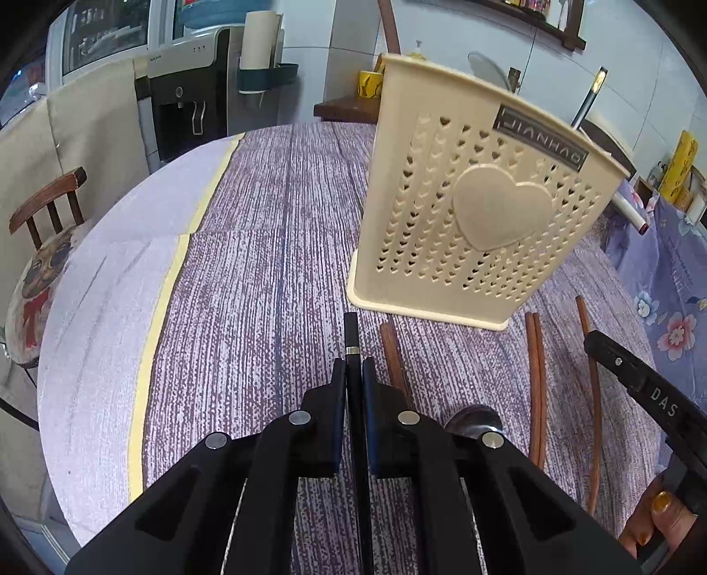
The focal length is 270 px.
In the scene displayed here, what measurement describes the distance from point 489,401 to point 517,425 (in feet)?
0.095

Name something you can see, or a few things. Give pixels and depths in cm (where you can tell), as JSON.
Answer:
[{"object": "metal spoon", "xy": [475, 418], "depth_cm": 12.4}, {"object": "black chopstick", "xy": [351, 332], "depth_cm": 13.5}, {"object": "wooden chair", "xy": [47, 193]}, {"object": "cream perforated utensil holder", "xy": [481, 212], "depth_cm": 11.7}, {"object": "brown chopstick", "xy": [393, 354], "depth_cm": 16.5}]

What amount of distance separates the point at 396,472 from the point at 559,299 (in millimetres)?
272

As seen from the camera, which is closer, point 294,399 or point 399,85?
point 399,85

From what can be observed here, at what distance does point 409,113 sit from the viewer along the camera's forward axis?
0.087 meters

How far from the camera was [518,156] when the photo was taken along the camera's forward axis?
0.298 ft

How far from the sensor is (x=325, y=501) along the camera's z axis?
0.108m

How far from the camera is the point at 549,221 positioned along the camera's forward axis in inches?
4.42

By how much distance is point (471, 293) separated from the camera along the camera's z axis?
166 mm

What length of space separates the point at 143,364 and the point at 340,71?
0.912m

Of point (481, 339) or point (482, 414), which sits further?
point (481, 339)

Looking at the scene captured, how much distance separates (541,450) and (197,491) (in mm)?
192

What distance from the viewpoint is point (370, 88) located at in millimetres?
751

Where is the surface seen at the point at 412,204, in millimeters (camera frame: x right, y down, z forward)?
(28, -44, 121)

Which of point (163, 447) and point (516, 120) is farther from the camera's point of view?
point (163, 447)

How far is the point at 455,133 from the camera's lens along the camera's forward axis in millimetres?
90

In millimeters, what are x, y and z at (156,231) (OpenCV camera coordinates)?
(-193, -64, 207)

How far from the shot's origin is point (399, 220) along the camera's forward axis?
131mm
